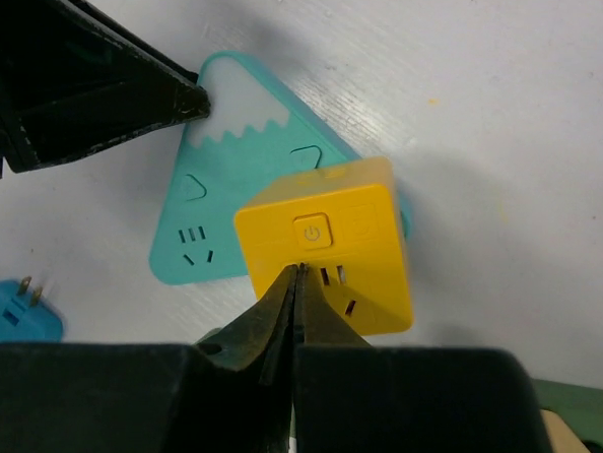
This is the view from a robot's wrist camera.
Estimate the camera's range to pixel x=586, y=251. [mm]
204
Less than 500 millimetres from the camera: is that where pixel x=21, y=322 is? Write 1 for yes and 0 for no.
1
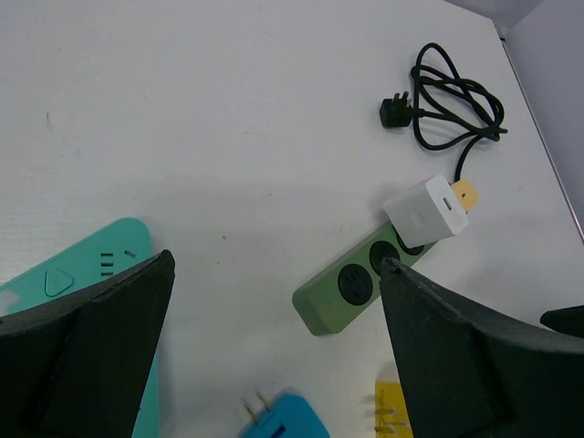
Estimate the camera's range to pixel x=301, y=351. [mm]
305
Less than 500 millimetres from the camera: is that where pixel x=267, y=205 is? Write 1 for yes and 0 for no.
1
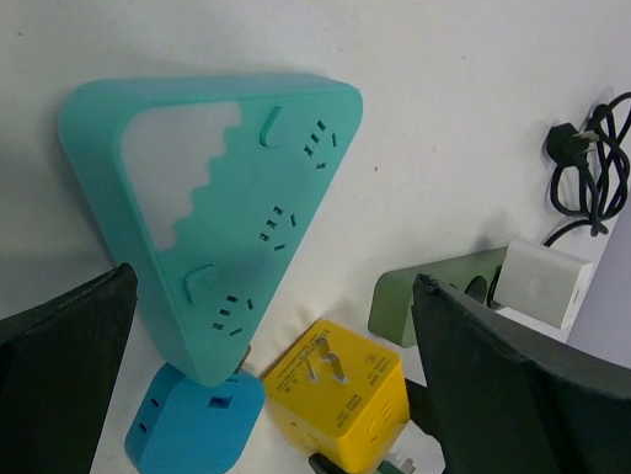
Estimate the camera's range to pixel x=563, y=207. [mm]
517
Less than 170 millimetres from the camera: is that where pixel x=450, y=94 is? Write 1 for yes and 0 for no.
0
